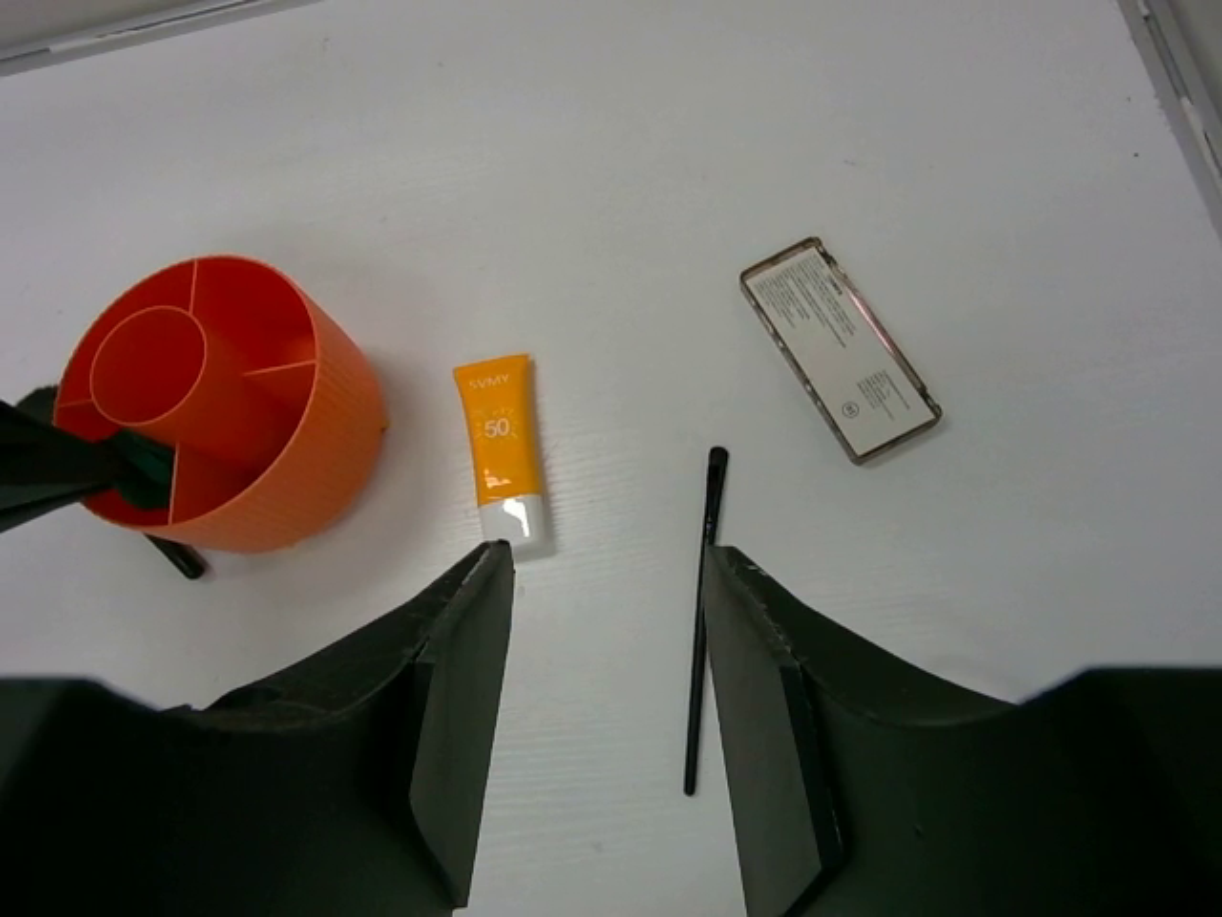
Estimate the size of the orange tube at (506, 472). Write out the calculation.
Real size ≈ 11.8 cm
Edge pixels: (491, 359), (519, 560)
Size in the image = √((519 - 491)² + (560 - 359)²) = 203 px
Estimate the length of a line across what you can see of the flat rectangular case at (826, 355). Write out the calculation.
Real size ≈ 5.3 cm
Edge pixels: (797, 375), (878, 322)
Size in the image = √((878 - 797)² + (375 - 322)²) = 97 px
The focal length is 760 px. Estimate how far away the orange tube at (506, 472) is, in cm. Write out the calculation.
Distance = focal length · real size / size in the image = 760 · 11.8 / 203 = 44.2 cm
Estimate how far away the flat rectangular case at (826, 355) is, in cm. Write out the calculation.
Distance = focal length · real size / size in the image = 760 · 5.3 / 97 = 41.5 cm
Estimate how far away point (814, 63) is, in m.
0.480
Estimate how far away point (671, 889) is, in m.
0.350
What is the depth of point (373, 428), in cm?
42.0
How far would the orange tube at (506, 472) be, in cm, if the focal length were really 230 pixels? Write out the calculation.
Distance = focal length · real size / size in the image = 230 · 11.8 / 203 = 13.4 cm
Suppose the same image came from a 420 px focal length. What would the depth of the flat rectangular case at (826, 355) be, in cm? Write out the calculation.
Distance = focal length · real size / size in the image = 420 · 5.3 / 97 = 22.9 cm
